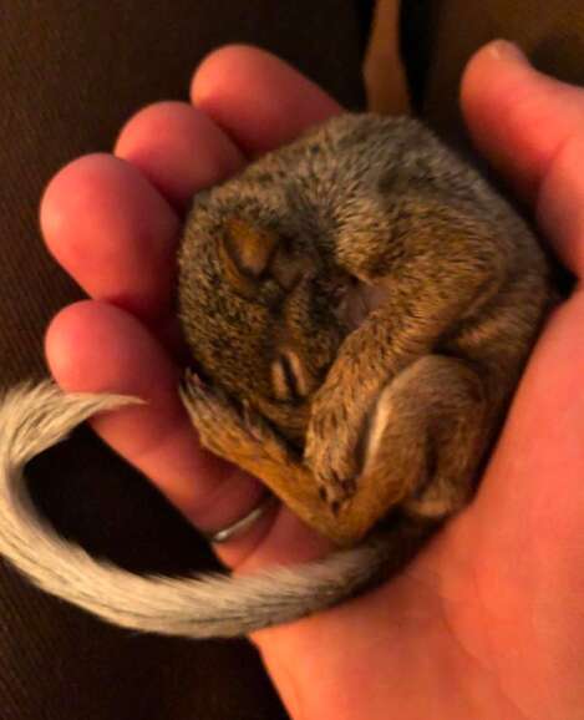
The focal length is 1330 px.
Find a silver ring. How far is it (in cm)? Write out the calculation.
Pixel: (242, 522)
Endpoints: (211, 542), (275, 498)
Size in the image = sqrt((275 - 211)^2 + (542 - 498)^2) = 78 px
Actual size ≈ 1.6 cm
Depth = focal length * actual size / size in the image = 1330 * 1.6 / 78 = 27.3 cm
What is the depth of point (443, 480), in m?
0.253
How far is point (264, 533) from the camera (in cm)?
27.5
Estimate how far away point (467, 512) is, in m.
0.258
